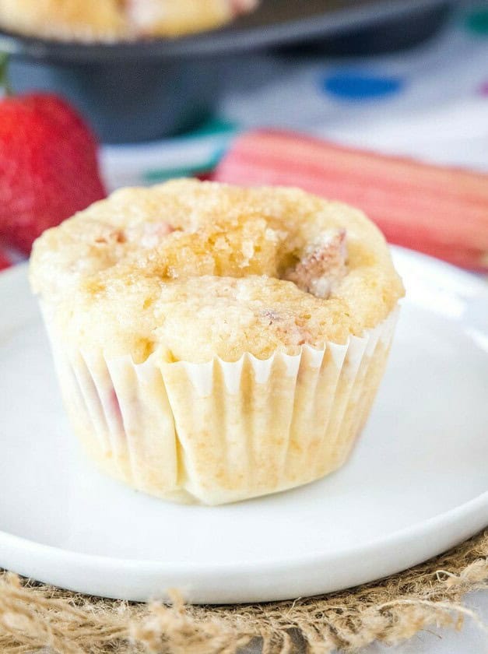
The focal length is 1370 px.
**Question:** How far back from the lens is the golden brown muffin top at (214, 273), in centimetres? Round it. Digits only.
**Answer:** 27

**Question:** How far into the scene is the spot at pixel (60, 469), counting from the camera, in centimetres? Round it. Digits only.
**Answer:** 28

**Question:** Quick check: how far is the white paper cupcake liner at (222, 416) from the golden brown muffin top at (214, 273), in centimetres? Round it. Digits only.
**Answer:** 3

